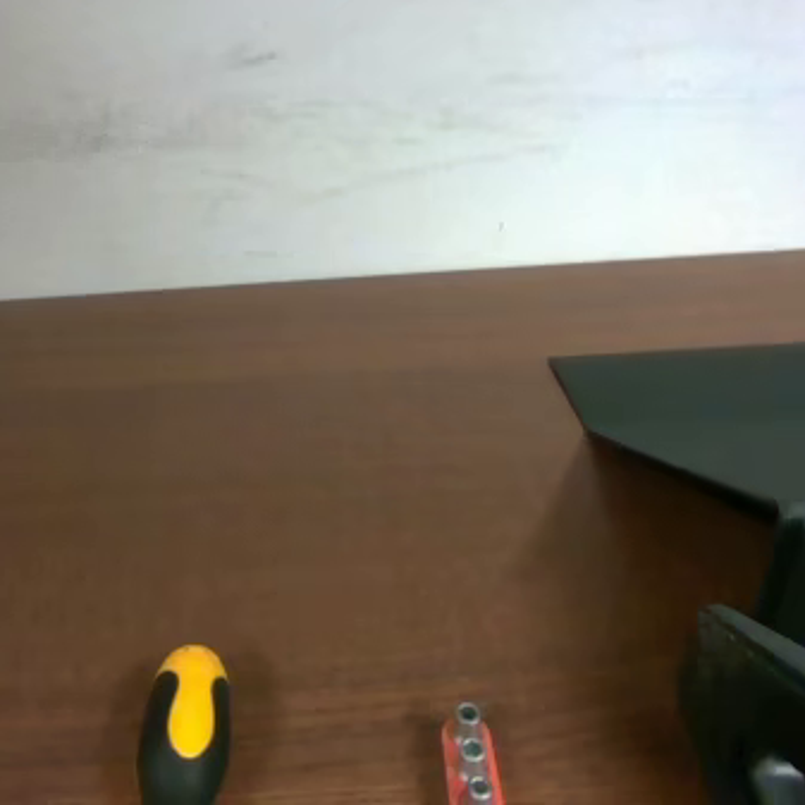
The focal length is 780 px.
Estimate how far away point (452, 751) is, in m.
0.248
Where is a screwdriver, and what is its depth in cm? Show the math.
Location: (185, 732)
Edges: (144, 724), (228, 724)
Size in the image = 228 - 144 = 84 px
Actual size ≈ 2.7 cm
Depth = focal length * actual size / size in the image = 780 * 2.7 / 84 = 25.1 cm
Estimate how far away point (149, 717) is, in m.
0.252
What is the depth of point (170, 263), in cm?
60.9
